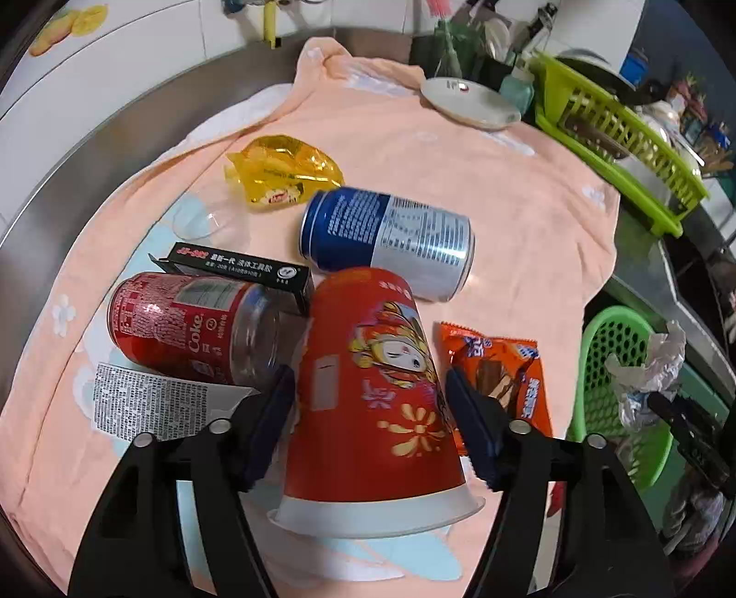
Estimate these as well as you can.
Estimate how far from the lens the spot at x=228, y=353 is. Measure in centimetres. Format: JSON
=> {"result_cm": 12.3}
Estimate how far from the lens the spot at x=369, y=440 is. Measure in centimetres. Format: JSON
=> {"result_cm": 8.2}
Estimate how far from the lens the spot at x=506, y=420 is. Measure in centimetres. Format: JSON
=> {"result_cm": 7.7}
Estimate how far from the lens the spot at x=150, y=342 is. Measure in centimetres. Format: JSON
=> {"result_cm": 12.0}
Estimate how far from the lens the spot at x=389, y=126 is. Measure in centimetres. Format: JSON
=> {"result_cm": 33.7}
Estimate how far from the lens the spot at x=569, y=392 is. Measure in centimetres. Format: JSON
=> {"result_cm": 18.7}
